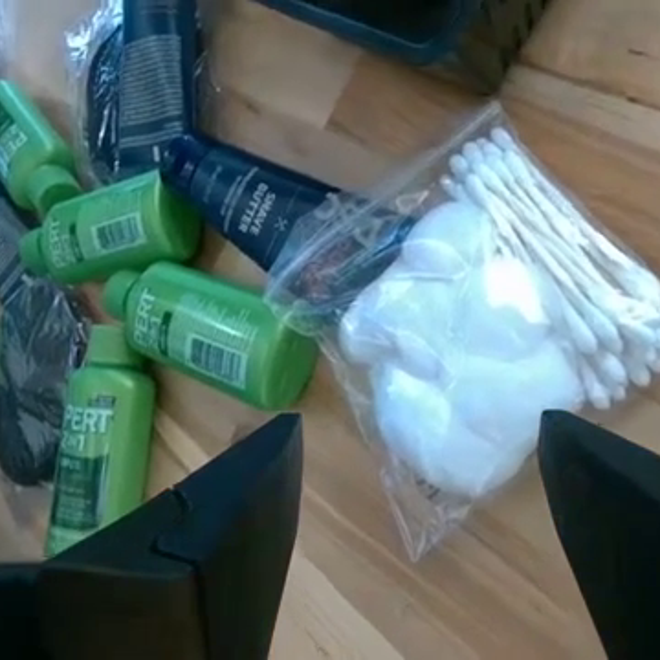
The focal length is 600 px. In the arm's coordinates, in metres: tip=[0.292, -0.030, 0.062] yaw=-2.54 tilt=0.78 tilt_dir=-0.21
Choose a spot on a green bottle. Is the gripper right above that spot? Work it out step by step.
Green bottle: pixel (206, 329)
Going straight down, the gripper lands at: (521, 434)
Gap right in the picture ≈ -0.110 m
Gap up in the picture ≈ 0.036 m
Picture right, in the arm's axes = (cos(yaw), sin(yaw)) = (cos(-2.54), sin(-2.54)) = (-0.824, -0.566)
Picture up, in the arm's axes = (-sin(yaw), cos(yaw)) = (0.566, -0.824)
Move = gap right × picture right + gap up × picture up = -0.110 × (-0.824, -0.566) + 0.036 × (0.566, -0.824) = (0.111, 0.033) m
Goal = tip + move = (0.292, -0.030) + (0.111, 0.033) = (0.403, 0.003) m
Length of the move = √(0.111² + 0.033²) = 0.116 m
Lined up (within 0.02 m)? 0.116 ≥ 0.02, so no
